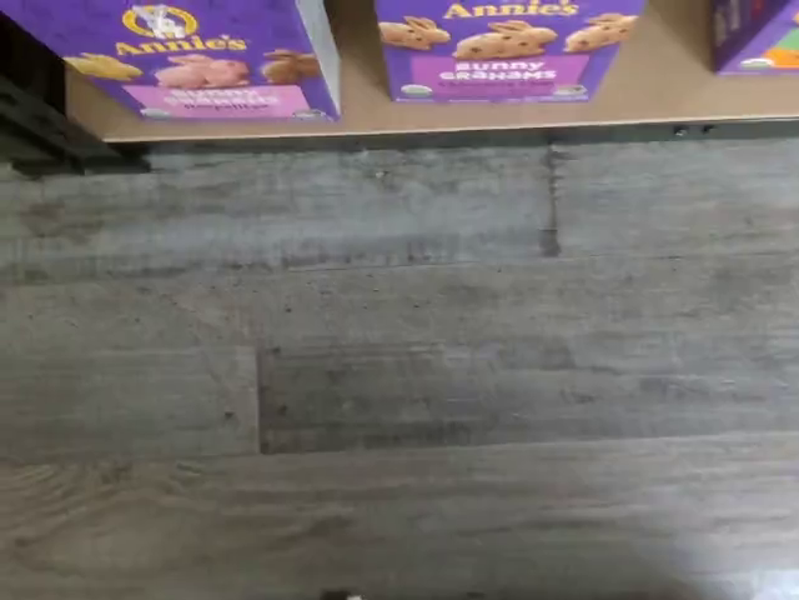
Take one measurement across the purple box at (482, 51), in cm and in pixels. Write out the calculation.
True size ≈ 13.5 cm
Endpoints: (385, 51), (617, 51)
Size in the image = 617 − 385 = 232 px
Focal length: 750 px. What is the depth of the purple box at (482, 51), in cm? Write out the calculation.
Depth = focal length × true size / size in the image = 750 × 13.5 / 232 = 43.6 cm
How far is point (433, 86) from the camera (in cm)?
49.6
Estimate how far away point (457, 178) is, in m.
0.598
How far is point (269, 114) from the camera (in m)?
0.505
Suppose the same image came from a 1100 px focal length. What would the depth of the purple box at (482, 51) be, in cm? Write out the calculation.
Depth = focal length × true size / size in the image = 1100 × 13.5 / 232 = 64.0 cm
